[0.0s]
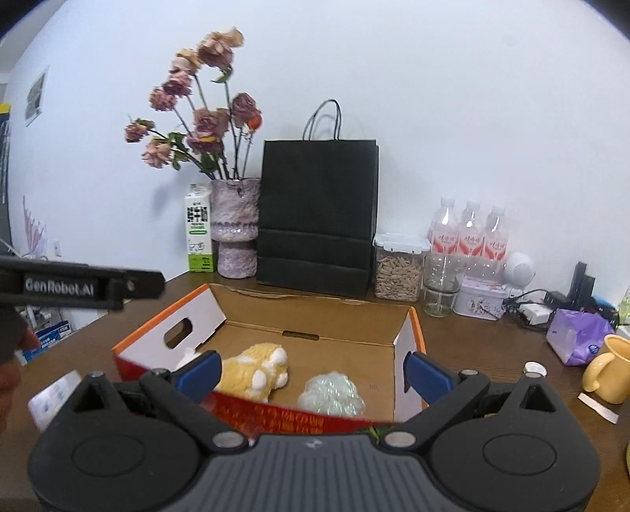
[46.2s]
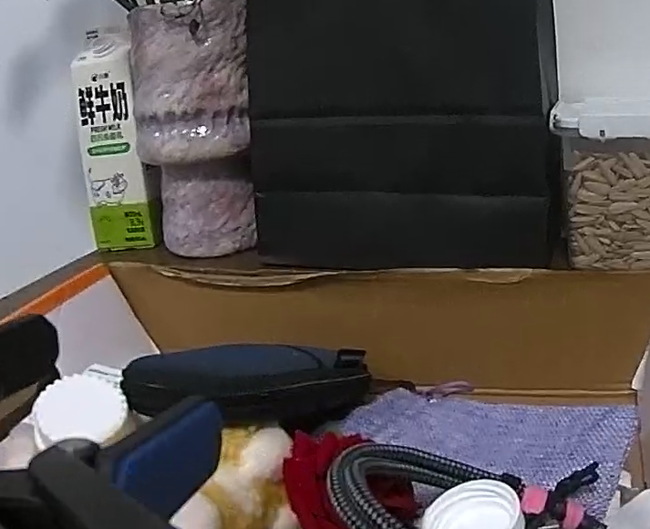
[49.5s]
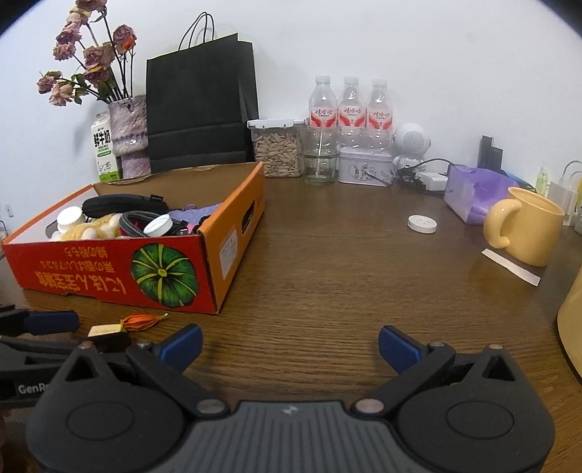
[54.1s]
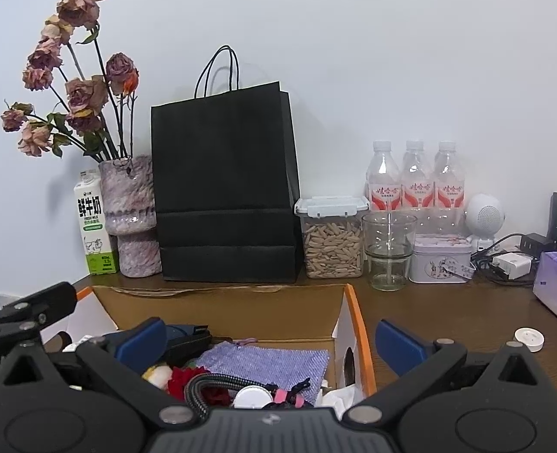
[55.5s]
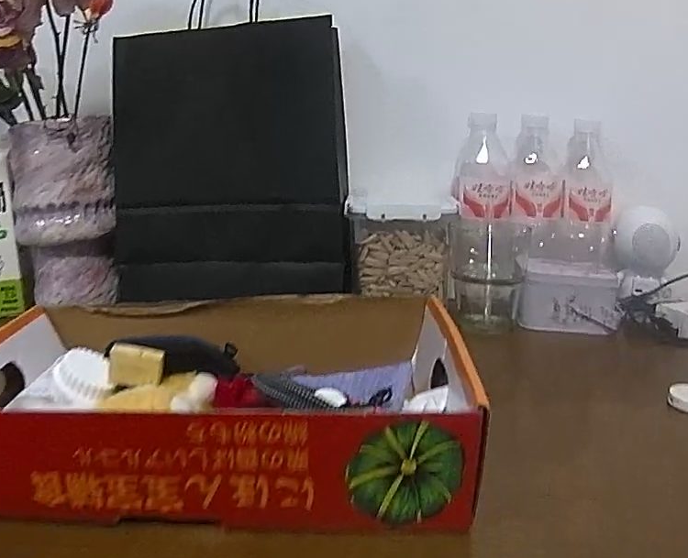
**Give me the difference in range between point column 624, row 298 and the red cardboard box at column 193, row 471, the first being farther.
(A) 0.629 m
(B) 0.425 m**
(B)

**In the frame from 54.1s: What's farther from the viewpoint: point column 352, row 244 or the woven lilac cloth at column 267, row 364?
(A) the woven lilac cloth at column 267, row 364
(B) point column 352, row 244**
(B)

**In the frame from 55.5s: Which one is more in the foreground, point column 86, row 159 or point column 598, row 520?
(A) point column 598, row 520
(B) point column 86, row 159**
(A)

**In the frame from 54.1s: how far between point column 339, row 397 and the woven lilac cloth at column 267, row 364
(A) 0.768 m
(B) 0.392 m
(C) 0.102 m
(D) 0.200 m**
(C)

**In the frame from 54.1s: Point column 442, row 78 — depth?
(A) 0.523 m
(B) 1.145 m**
(A)

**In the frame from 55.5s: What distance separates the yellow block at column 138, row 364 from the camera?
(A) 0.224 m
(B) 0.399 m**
(B)

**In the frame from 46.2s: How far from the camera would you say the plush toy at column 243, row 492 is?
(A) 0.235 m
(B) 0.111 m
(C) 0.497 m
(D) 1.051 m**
(A)

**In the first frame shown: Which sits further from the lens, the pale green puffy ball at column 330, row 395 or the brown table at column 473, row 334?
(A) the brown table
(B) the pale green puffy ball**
(A)

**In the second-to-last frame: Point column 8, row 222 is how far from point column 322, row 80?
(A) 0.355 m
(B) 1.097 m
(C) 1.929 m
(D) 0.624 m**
(B)

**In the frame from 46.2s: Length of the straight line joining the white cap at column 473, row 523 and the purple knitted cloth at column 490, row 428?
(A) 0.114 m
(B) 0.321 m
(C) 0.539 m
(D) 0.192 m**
(A)

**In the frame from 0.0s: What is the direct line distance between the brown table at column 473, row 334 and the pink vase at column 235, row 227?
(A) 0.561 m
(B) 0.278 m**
(A)

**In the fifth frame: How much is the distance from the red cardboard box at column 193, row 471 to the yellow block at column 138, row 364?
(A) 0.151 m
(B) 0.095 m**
(B)

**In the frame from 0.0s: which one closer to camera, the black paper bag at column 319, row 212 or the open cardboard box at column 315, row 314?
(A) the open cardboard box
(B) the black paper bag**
(A)

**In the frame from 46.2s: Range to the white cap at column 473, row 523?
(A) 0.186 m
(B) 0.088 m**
(A)

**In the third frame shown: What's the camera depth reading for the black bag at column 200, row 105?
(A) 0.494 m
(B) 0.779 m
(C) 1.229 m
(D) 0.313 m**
(A)

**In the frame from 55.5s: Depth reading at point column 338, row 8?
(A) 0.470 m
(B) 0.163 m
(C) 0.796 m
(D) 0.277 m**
(C)

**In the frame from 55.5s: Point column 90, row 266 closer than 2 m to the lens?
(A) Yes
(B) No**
(A)

